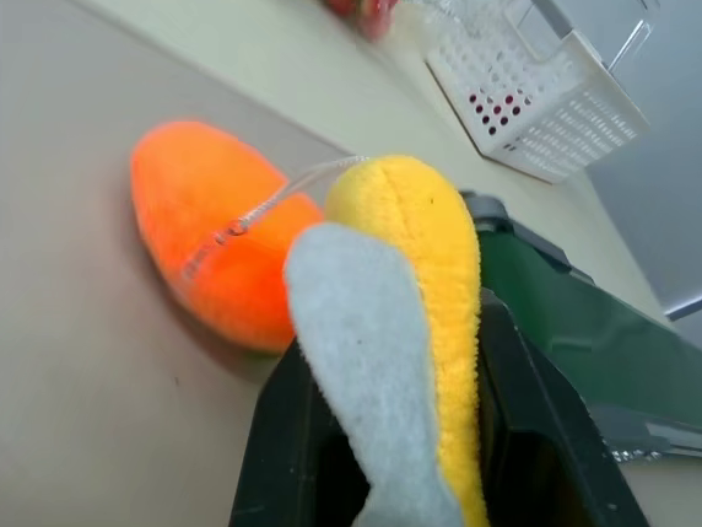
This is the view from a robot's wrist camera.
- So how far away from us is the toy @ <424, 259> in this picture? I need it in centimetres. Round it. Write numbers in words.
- Seven centimetres
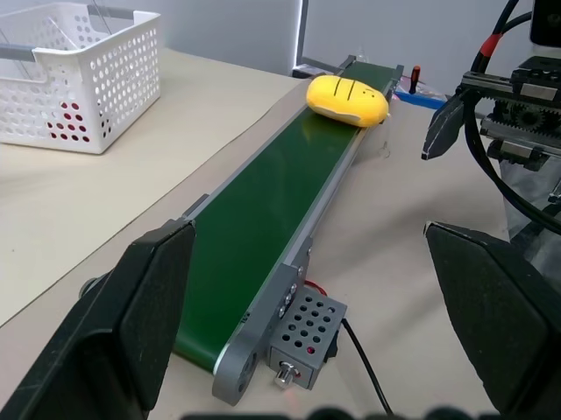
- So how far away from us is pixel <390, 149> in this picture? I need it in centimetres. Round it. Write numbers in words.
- Fifty centimetres
